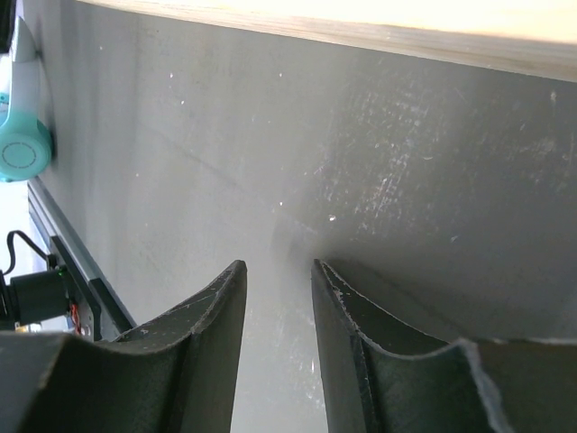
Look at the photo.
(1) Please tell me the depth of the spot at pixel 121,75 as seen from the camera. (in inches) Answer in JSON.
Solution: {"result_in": 10.9}
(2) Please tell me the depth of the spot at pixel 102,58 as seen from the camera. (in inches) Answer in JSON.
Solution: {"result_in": 11.8}
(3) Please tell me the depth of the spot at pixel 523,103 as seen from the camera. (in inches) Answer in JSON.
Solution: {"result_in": 3.6}
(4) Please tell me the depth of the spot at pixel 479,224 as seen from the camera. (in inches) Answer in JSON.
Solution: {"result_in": 4.1}
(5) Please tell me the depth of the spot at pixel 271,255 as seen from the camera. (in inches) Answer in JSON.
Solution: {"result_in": 6.8}
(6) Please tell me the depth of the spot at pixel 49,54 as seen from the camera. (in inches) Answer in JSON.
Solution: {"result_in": 16.7}
